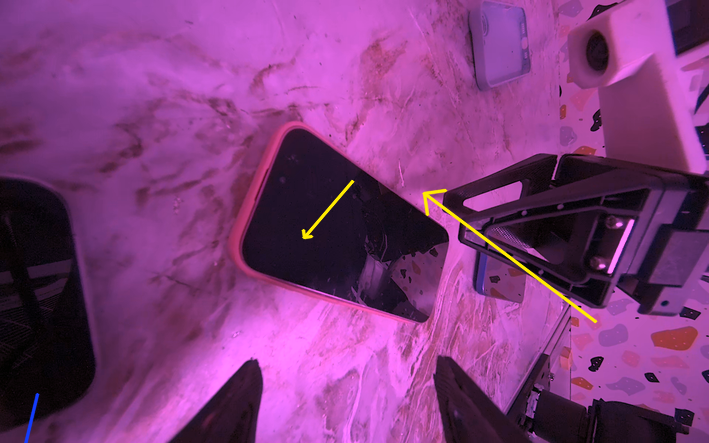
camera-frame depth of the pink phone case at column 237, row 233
Roughly 4.3 inches

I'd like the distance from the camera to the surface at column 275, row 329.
Roughly 5.2 inches

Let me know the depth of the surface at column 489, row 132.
Roughly 11.1 inches

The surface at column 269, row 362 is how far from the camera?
Roughly 5.1 inches

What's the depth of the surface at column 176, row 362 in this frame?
Roughly 4.1 inches

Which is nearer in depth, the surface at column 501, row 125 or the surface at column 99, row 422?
The surface at column 99, row 422

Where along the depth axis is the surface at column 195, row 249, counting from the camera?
Roughly 4.3 inches

